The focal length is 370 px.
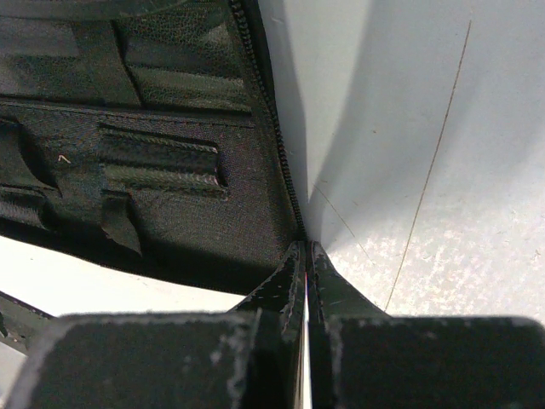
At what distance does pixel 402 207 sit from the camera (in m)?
0.120

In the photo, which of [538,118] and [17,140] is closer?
[538,118]

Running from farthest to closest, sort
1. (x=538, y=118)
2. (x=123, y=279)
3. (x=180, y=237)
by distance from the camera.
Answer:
(x=123, y=279)
(x=180, y=237)
(x=538, y=118)

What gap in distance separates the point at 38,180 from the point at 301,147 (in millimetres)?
134

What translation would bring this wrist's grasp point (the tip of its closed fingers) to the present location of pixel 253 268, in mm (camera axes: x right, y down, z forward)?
(-23, 11, 16)

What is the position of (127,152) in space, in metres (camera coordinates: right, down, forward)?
(-0.057, -0.021, 0.150)

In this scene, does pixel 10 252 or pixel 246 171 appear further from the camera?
pixel 10 252

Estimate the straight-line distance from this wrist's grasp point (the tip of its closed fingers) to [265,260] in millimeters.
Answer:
21

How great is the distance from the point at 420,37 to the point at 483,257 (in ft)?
0.245

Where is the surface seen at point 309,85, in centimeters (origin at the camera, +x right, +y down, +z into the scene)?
(1.1, -3.6, 11.0)

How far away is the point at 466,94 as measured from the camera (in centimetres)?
9.2

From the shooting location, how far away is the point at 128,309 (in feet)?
0.854

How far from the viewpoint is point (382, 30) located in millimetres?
93

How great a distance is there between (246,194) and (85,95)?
72 mm

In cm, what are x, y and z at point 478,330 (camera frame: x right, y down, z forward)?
(1.9, 1.2, 3.2)

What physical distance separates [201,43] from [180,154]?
0.042 meters

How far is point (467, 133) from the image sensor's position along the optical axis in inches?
3.82

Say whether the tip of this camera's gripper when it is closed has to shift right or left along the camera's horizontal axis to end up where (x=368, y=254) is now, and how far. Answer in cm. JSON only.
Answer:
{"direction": "right", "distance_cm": 2.3}

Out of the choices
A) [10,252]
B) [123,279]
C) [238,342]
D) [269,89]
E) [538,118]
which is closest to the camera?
[238,342]

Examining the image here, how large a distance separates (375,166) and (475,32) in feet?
0.152

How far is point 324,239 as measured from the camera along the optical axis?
0.144 m

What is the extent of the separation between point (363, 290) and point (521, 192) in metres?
0.074

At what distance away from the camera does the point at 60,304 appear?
308 mm

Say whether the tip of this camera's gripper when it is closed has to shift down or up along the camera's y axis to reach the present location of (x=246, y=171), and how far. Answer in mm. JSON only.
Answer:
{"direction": "up", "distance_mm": 30}

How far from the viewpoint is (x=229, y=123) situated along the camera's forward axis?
0.409 feet

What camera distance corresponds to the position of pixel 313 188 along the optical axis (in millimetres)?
132

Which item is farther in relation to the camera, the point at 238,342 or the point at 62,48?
the point at 62,48
